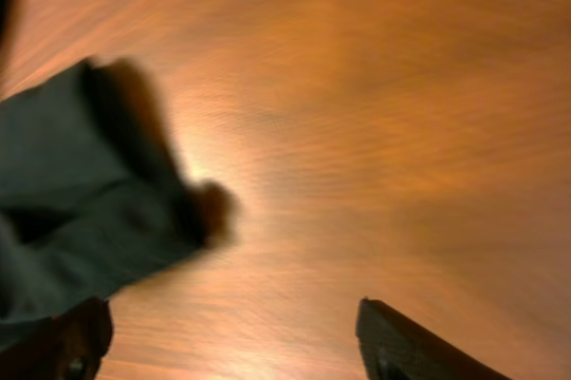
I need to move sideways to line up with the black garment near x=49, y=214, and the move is 138 millimetres left.
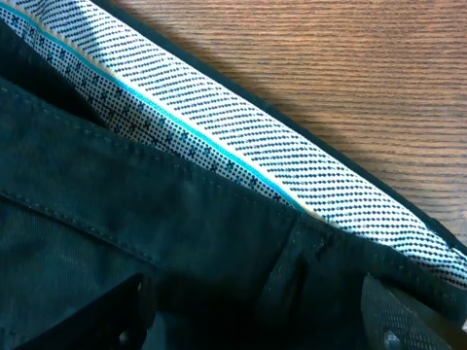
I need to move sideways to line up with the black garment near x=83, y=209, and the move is 73 millimetres left.
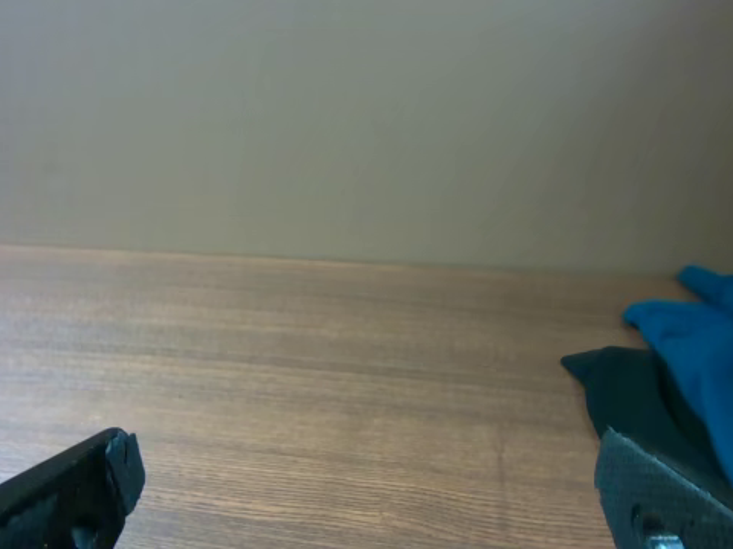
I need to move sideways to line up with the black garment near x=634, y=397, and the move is 200 millimetres right.
